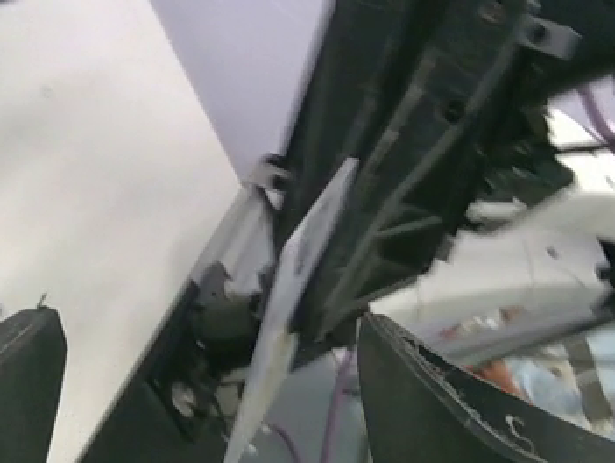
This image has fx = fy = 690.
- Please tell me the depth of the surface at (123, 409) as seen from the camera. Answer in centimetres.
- 46.9 cm
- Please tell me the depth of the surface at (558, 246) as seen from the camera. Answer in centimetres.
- 54.5 cm
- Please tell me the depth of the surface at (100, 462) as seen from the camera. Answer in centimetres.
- 42.9 cm
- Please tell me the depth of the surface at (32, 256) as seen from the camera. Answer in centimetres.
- 43.0 cm
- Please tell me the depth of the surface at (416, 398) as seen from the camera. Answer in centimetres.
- 10.0 cm
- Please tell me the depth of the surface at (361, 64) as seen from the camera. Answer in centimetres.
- 21.7 cm
